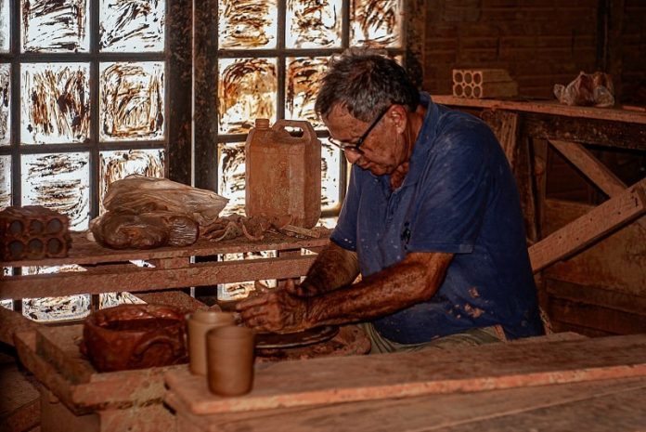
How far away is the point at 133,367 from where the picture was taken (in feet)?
11.4

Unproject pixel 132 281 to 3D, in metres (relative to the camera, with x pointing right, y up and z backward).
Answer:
(-0.86, -0.29, -4.93)

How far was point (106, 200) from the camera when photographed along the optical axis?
17.6 ft

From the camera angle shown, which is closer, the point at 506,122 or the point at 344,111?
the point at 344,111

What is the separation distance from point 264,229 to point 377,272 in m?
1.52

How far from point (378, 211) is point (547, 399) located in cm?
139

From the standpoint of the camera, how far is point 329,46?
6.82 meters

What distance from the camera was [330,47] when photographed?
22.4 feet

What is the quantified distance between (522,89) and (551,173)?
771 mm

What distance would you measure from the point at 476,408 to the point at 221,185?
3.81m

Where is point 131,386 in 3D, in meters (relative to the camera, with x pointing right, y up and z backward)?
(-0.59, -0.53, -3.36)

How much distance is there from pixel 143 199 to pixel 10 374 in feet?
4.85

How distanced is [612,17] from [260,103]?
318 cm

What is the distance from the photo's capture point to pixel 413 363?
322 cm

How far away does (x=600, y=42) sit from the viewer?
27.2ft

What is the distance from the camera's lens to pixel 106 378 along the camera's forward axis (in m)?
3.33

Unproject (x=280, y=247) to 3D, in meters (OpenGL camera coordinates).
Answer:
(-0.21, -0.15, -5.32)

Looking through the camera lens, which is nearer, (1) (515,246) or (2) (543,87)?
(1) (515,246)

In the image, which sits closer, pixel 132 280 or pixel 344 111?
pixel 344 111

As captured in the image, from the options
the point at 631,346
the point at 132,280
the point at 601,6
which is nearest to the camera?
the point at 631,346

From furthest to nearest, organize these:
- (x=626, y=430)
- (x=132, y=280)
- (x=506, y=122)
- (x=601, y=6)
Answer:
1. (x=601, y=6)
2. (x=506, y=122)
3. (x=132, y=280)
4. (x=626, y=430)

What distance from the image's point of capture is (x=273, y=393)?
288cm

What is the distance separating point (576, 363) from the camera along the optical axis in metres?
3.31
